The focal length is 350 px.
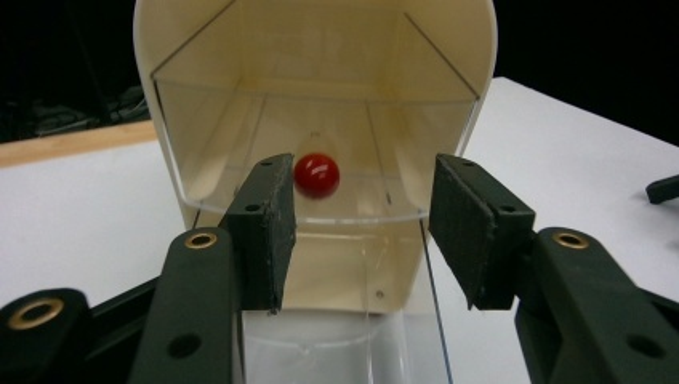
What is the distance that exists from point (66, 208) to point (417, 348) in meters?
0.305

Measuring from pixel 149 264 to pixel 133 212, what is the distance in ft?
0.221

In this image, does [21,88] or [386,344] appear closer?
[386,344]

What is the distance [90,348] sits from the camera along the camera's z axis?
0.060 metres

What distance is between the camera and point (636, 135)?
0.521 metres

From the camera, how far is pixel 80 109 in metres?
1.568

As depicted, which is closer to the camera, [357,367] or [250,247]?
[250,247]

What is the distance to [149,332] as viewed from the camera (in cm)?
5.2

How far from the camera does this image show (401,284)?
230 mm

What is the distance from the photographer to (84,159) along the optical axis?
35.4 cm

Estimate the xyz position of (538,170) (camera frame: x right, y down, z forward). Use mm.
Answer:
(242, -25, 416)

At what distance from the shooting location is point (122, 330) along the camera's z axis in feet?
0.215

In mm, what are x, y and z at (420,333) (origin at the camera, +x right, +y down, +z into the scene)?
(55, 96, 232)

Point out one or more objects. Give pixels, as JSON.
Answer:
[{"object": "small red ball", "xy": [316, 175]}]

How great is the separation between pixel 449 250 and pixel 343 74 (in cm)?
19.9

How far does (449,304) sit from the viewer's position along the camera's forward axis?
0.252 meters

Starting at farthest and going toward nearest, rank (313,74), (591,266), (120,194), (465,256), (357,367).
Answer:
1. (120,194)
2. (313,74)
3. (357,367)
4. (465,256)
5. (591,266)

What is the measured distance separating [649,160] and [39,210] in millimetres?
692
